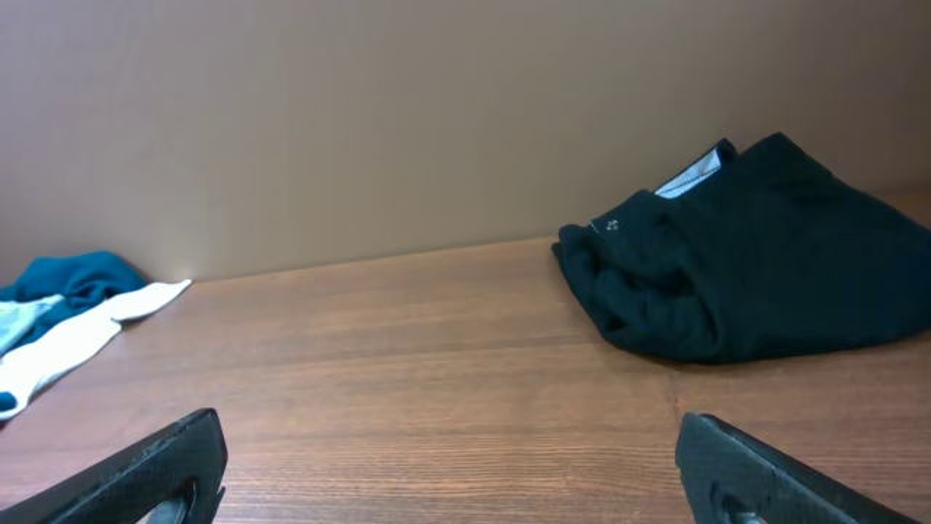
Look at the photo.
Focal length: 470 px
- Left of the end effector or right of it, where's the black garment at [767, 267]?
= right
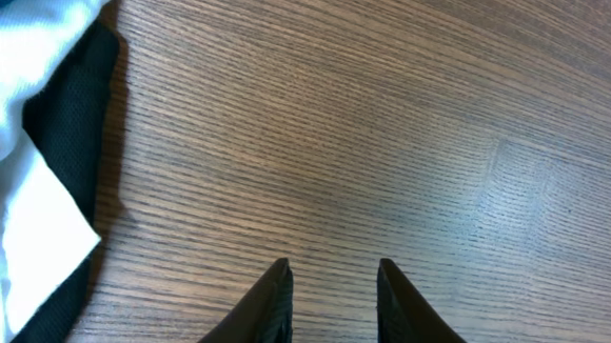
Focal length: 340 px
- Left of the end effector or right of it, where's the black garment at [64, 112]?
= left
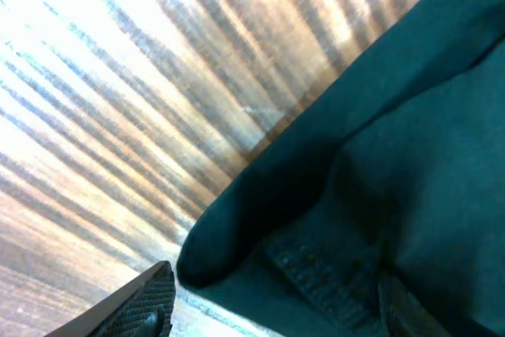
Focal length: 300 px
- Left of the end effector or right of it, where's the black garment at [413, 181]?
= right
